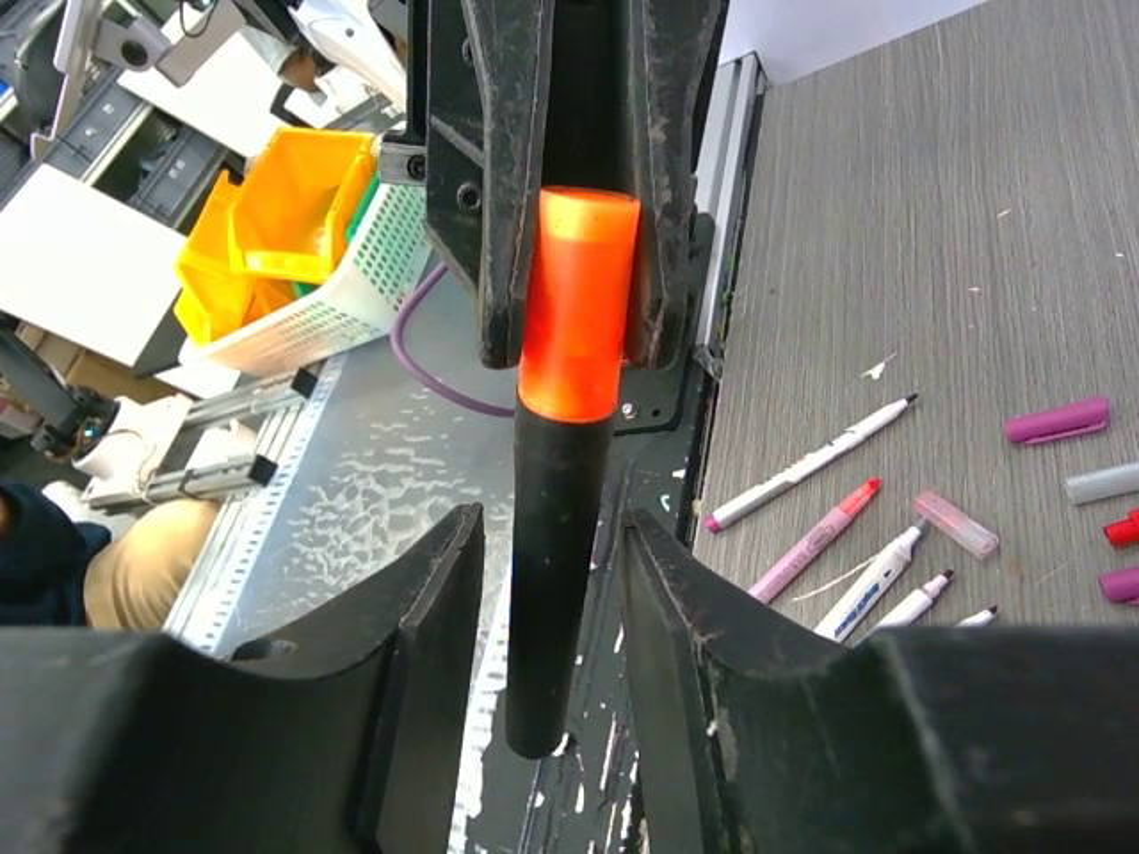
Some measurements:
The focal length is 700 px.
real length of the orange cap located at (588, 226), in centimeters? I'd say 3.3cm.
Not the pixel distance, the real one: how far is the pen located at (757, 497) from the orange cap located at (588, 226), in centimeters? Close to 32.6cm.
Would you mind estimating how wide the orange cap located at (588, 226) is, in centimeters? My estimate is 1.5cm.
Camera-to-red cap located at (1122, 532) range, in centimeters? I'd estimate 28.7cm.
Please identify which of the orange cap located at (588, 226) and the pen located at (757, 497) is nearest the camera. The orange cap, it seems.
